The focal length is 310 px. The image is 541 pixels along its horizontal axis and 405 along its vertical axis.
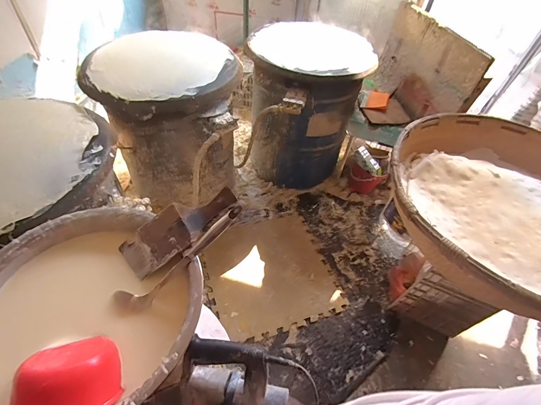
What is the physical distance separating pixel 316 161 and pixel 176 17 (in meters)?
1.677

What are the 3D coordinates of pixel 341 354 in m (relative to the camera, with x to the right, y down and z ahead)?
(0.303, 0.650, 1.301)

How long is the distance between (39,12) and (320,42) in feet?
4.607

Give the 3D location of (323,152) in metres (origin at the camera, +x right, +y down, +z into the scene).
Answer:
(0.299, -0.281, 1.717)

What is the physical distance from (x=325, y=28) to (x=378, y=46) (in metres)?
0.329

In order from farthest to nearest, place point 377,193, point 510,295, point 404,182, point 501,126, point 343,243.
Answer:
point 377,193, point 343,243, point 501,126, point 404,182, point 510,295

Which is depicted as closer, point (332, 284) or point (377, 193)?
point (332, 284)

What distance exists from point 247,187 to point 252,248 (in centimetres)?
43.9

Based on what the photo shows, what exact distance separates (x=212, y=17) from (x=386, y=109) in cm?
159.8

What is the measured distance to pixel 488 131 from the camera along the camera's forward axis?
1.237 m

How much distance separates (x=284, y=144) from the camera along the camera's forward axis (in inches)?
66.79

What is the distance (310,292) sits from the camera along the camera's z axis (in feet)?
4.779

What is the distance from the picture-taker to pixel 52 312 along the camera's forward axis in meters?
0.701

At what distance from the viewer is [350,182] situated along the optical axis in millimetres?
1952

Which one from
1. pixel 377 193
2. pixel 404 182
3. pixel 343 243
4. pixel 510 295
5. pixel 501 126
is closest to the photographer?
pixel 510 295

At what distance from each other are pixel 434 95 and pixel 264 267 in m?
1.130

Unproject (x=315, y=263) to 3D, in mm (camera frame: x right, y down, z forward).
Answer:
(233, 313, 1570)

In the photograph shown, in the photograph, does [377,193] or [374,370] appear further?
[377,193]

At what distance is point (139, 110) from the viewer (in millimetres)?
1115

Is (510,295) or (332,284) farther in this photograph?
(332,284)

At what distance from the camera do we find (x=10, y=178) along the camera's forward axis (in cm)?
78.1

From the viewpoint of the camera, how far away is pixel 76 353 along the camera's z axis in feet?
1.806

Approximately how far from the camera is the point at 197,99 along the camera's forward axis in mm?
1159
